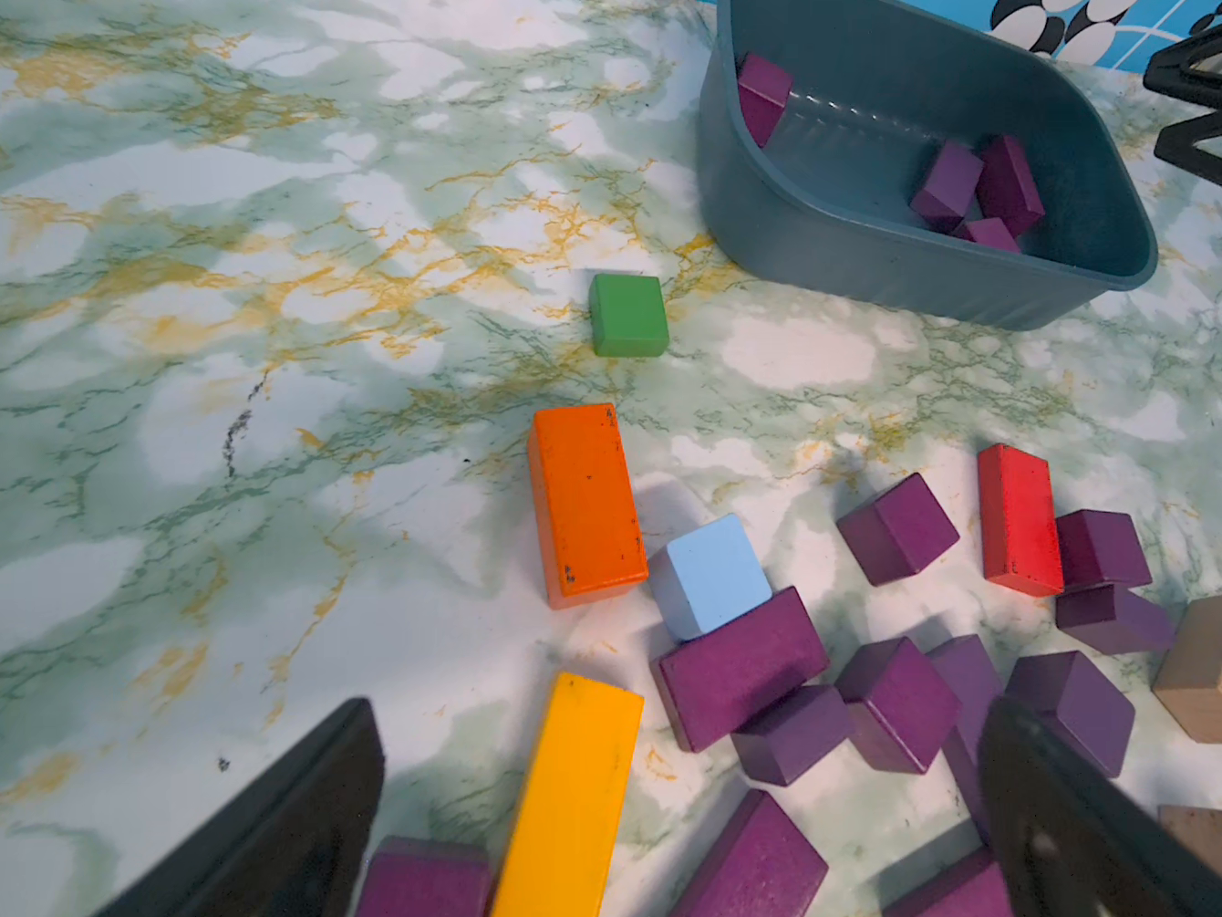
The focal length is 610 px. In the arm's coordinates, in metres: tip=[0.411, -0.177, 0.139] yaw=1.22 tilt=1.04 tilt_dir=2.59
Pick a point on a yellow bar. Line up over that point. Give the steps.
Yellow bar: at (574, 794)
Spot straight below the gripper: (553, 750)
Gap right in the picture ≈ 0.008 m
Gap up in the picture ≈ -0.010 m
Picture right, in the arm's axes = (cos(yaw), sin(yaw)) = (cos(1.22), sin(1.22)) = (0.344, 0.939)
Picture up, in the arm's axes = (-sin(yaw), cos(yaw)) = (-0.939, 0.344)
Move = gap right × picture right + gap up × picture up = 0.008 × (0.344, 0.939) + (-0.010) × (-0.939, 0.344) = (0.012, 0.004) m
New position = tip + move = (0.411, -0.177) + (0.012, 0.004) = (0.423, -0.173) m
Length of the move = √(0.012² + 0.004²) = 0.013 m
Lined up before the move (within 0.02 m)? 0.013 < 0.02, so yes
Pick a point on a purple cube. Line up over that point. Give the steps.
Purple cube: at (896, 532)
Spot straight below the gripper: (553, 750)
Gap right in the picture ≈ 0.125 m
Gap up in the picture ≈ 0.070 m
Picture right, in the arm's axes = (cos(yaw), sin(yaw)) = (cos(1.22), sin(1.22)) = (0.344, 0.939)
Picture up, in the arm's axes = (-sin(yaw), cos(yaw)) = (-0.939, 0.344)
Move = gap right × picture right + gap up × picture up = 0.125 × (0.344, 0.939) + 0.070 × (-0.939, 0.344) = (-0.023, 0.141) m
New position = tip + move = (0.411, -0.177) + (-0.023, 0.141) = (0.388, -0.036) m
Length of the move = √((-0.023)² + 0.141²) = 0.143 m
Lined up before the move (within 0.02 m)? 0.143 ≥ 0.02, so no
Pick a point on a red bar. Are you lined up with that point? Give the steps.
Red bar: at (1018, 520)
Spot straight below the gripper: (553, 750)
Gap right in the picture ≈ 0.203 m
Gap up in the picture ≈ 0.087 m
Picture right, in the arm's axes = (cos(yaw), sin(yaw)) = (cos(1.22), sin(1.22)) = (0.344, 0.939)
Picture up, in the arm's axes = (-sin(yaw), cos(yaw)) = (-0.939, 0.344)
Move = gap right × picture right + gap up × picture up = 0.203 × (0.344, 0.939) + 0.087 × (-0.939, 0.344) = (-0.012, 0.221) m
New position = tip + move = (0.411, -0.177) + (-0.012, 0.221) = (0.399, 0.044) m
Length of the move = √((-0.012)² + 0.221²) = 0.221 m
Lined up (within 0.02 m)? 0.221 ≥ 0.02, so no
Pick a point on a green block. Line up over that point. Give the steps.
Green block: at (629, 318)
Spot straight below the gripper: (553, 750)
Gap right in the picture ≈ 0.018 m
Gap up in the picture ≈ 0.149 m
Picture right, in the arm's axes = (cos(yaw), sin(yaw)) = (cos(1.22), sin(1.22)) = (0.344, 0.939)
Picture up, in the arm's axes = (-sin(yaw), cos(yaw)) = (-0.939, 0.344)
Move = gap right × picture right + gap up × picture up = 0.018 × (0.344, 0.939) + 0.149 × (-0.939, 0.344) = (-0.134, 0.068) m
New position = tip + move = (0.411, -0.177) + (-0.134, 0.068) = (0.277, -0.109) m
Length of the move = √((-0.134)² + 0.068²) = 0.150 m
Lined up before the move (within 0.02 m)? 0.150 ≥ 0.02, so no
